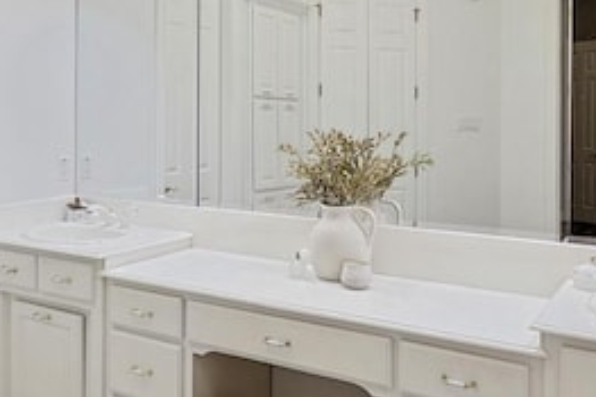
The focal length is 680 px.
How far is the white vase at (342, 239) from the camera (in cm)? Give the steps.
Endpoints: (338, 206), (338, 281)
Real span ≈ 26.9 cm
Apparent span = 281 − 206 = 75 px
Distance = focal length × real span / apparent span = 680 × 26.9 / 75 = 243.9 cm
